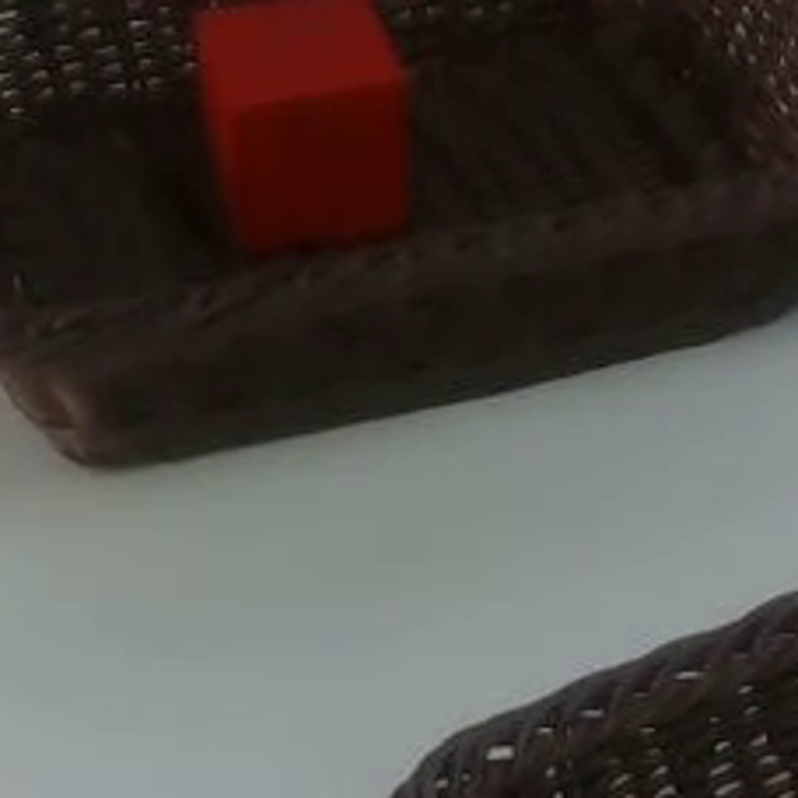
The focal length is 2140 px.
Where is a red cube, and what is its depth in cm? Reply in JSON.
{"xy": [306, 82], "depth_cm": 57.2}
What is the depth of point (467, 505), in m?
0.561
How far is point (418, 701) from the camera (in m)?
0.517
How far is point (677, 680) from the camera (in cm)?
44.2
